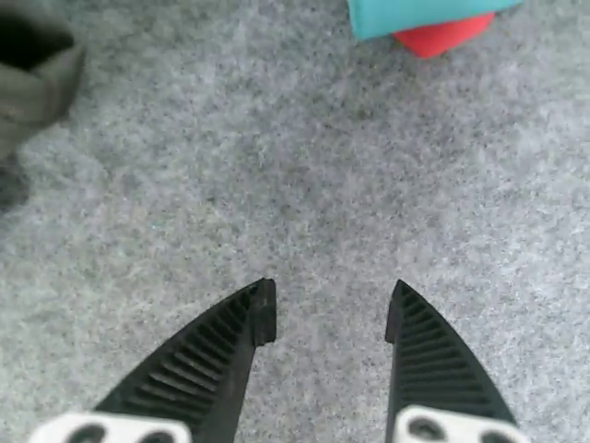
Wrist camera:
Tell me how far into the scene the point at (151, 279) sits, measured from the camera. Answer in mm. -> 139mm.
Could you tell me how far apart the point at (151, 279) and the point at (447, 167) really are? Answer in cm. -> My estimate is 11cm.
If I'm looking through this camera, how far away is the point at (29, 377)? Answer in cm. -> 14cm, roughly.
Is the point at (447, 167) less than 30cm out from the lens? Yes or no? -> Yes
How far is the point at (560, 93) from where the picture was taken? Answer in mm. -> Around 145mm.
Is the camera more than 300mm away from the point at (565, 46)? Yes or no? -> No
